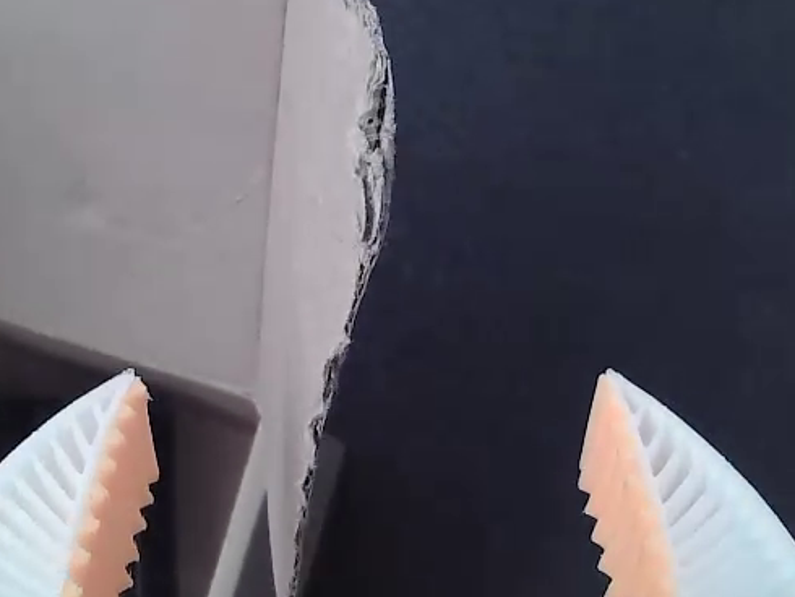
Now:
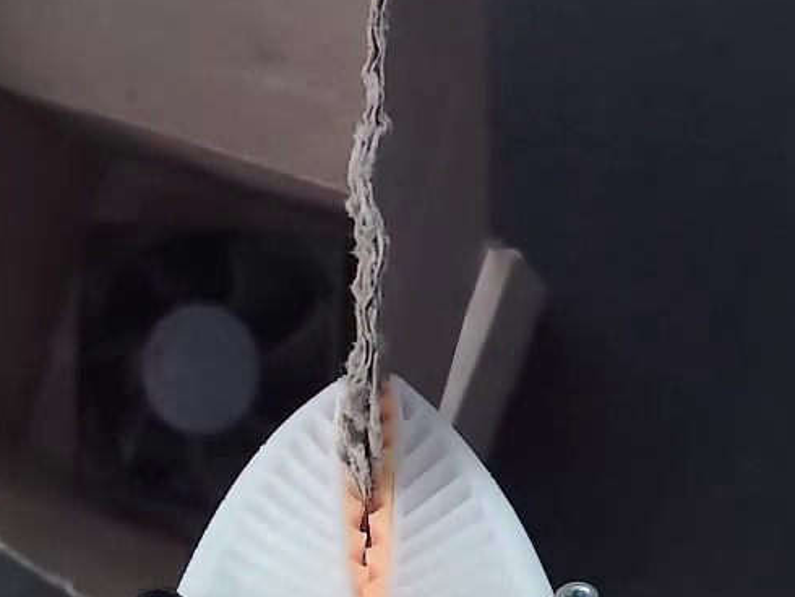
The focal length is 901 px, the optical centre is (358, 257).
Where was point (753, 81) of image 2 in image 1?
[571, 233]
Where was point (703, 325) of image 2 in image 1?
[519, 490]
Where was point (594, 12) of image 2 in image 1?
[399, 174]
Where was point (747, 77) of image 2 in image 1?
[563, 228]
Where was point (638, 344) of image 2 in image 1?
[450, 514]
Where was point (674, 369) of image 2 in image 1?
[489, 536]
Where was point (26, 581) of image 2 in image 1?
out of view
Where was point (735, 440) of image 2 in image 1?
out of view
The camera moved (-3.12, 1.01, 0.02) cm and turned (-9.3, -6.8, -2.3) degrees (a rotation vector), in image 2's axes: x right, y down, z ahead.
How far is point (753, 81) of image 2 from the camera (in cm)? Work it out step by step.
Match in image 1: (571, 233)
Lens distortion: too large to triangulate
Depth by eye ≈ 27.9 cm
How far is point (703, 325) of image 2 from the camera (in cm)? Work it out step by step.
Match in image 1: (519, 490)
Lens distortion: too large to triangulate
Depth by eye ≈ 27.1 cm
